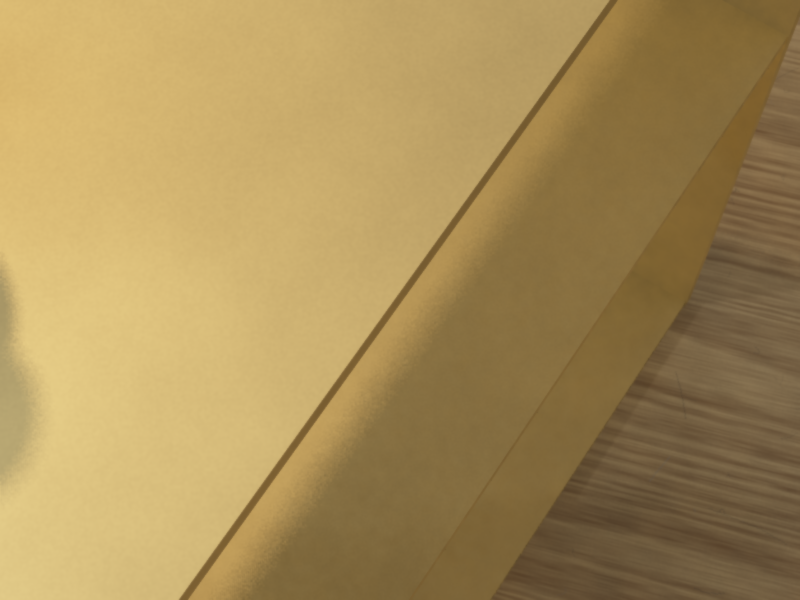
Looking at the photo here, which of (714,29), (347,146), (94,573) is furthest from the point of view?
(714,29)

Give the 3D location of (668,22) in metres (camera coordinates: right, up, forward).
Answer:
(0.094, 0.097, 0.609)

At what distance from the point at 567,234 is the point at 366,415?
0.299 feet

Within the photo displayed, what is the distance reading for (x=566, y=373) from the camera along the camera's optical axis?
831 millimetres

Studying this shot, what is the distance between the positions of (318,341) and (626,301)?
56.2 cm

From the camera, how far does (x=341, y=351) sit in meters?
0.296

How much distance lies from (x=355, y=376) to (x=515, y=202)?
0.081 metres

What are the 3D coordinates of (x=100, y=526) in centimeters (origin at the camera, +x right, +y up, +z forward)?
(-4.9, -3.7, 28.5)

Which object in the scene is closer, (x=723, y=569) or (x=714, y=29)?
(x=714, y=29)

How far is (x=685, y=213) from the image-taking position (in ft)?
2.511

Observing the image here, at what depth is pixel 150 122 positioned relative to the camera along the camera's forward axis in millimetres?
312

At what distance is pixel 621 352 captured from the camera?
0.835 metres

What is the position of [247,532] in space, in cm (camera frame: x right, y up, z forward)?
(-4.8, -7.3, 54.5)

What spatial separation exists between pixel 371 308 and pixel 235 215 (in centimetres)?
3.0

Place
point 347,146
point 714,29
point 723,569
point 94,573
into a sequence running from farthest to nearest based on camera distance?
point 723,569
point 714,29
point 347,146
point 94,573

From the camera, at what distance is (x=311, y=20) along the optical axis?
319 millimetres

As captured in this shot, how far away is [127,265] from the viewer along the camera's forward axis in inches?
11.88

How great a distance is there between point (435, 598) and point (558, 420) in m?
0.103

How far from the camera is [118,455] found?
28.9cm

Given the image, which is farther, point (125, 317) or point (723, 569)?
point (723, 569)

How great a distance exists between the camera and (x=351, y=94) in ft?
1.028

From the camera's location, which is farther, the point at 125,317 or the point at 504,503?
the point at 504,503

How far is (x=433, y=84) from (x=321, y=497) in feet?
0.844
